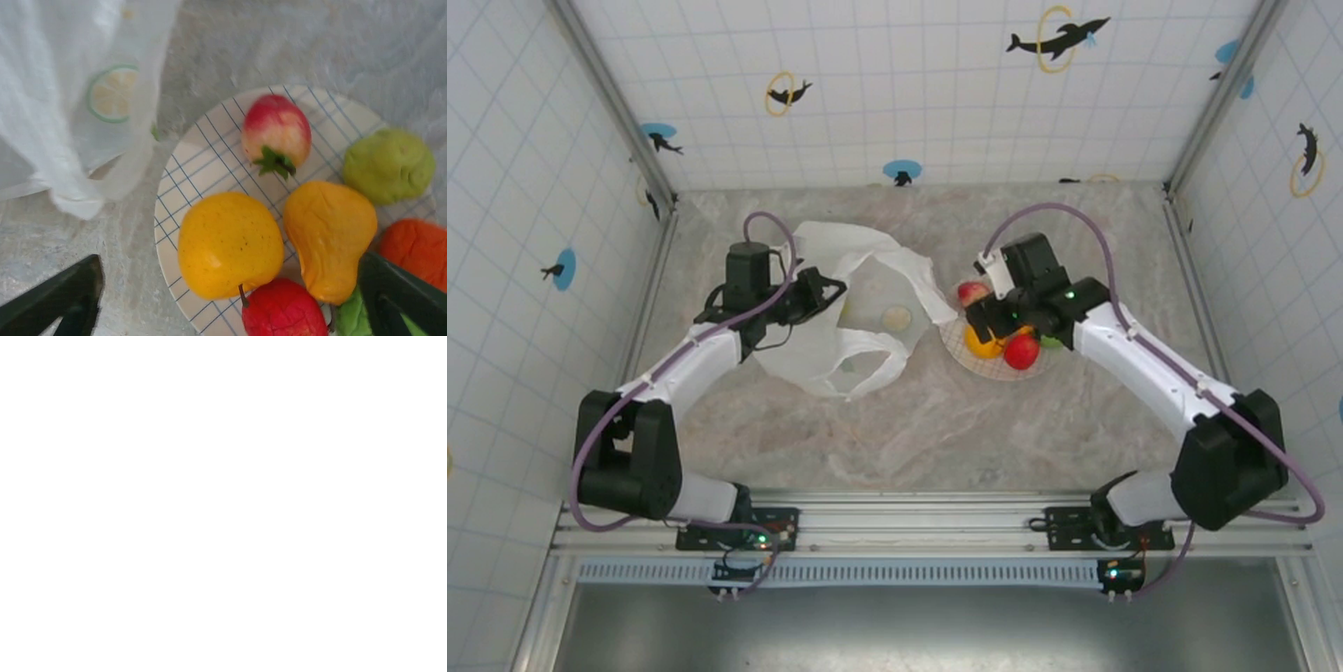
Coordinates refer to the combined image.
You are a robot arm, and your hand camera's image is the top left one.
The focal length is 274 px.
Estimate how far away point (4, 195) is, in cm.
25.0
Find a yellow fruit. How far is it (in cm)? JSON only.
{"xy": [230, 245], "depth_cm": 17.2}
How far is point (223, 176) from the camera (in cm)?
25.6
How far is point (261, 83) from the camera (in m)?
0.283
